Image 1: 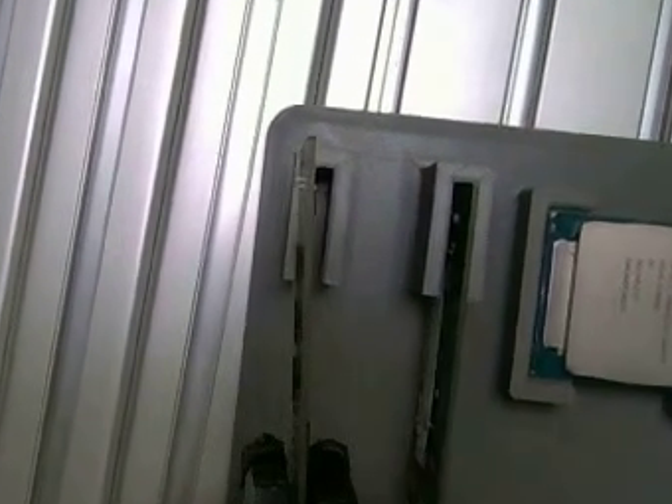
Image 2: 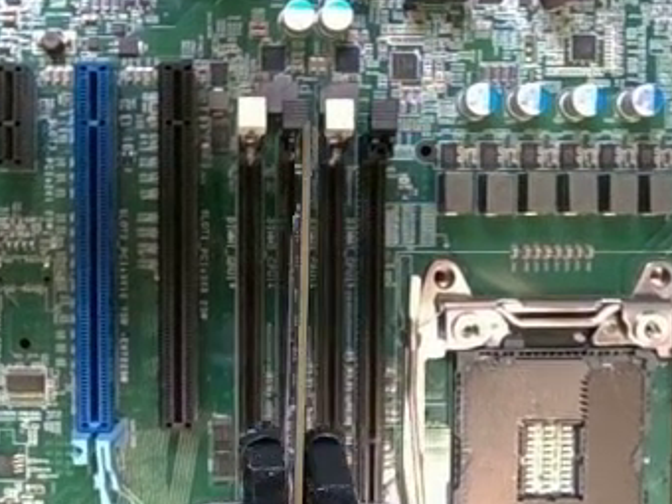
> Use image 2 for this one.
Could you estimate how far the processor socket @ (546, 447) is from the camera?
The camera is 21.0 centimeters from the processor socket @ (546, 447).
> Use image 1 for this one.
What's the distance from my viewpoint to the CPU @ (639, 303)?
Looks like 21.5 centimeters.
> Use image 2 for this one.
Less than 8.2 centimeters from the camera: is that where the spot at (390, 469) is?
no
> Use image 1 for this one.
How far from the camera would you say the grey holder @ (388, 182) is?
About 22.4 centimeters.
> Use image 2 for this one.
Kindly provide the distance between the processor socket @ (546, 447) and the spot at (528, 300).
Straight line: 3.8 centimeters.
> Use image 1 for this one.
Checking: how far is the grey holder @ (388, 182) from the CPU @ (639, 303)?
Best guess: 7.3 centimeters.
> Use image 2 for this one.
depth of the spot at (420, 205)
20.4 centimeters from the camera.
